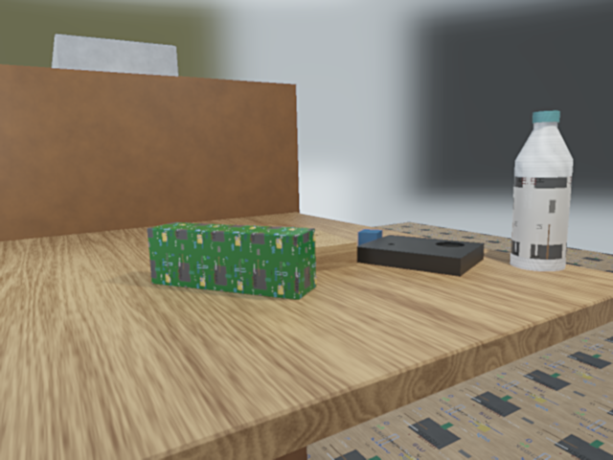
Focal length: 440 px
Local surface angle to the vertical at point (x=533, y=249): 0°
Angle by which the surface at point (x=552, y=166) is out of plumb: 0°
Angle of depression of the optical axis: 9°
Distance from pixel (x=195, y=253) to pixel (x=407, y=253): 10.6 inches
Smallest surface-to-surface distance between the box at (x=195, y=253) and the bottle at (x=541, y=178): 10.7 inches
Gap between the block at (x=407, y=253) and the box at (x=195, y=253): 5.0 inches
